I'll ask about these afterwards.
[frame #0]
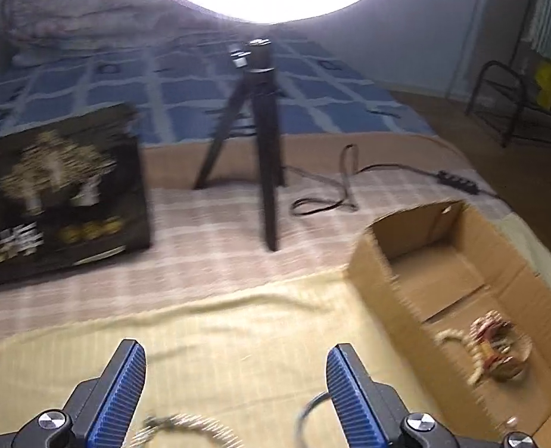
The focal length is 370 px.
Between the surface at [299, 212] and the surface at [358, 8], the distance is 154.6 centimetres.
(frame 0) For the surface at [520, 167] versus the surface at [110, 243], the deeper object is the surface at [520, 167].
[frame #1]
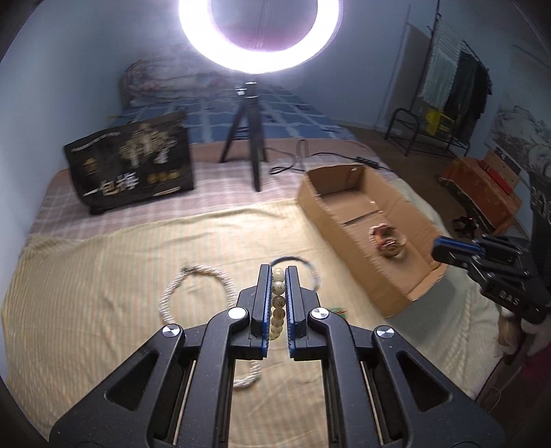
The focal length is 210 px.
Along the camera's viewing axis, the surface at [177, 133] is 29.8 centimetres out.
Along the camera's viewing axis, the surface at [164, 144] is 29.9 centimetres out.
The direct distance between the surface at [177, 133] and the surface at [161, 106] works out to 71.1 centimetres.
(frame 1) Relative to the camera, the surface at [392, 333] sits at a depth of 6.2 centimetres.
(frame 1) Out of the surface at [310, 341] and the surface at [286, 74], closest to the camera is the surface at [310, 341].
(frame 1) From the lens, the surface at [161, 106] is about 77.0 centimetres away.
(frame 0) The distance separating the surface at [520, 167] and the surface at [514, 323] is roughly 152.7 centimetres.
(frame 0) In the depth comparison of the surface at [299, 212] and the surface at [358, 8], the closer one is the surface at [299, 212].
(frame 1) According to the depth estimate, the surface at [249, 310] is 8.4 centimetres from the camera.
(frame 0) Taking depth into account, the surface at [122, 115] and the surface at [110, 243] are 12.0 centimetres apart.
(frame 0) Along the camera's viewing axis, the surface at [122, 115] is 26.2 centimetres out.
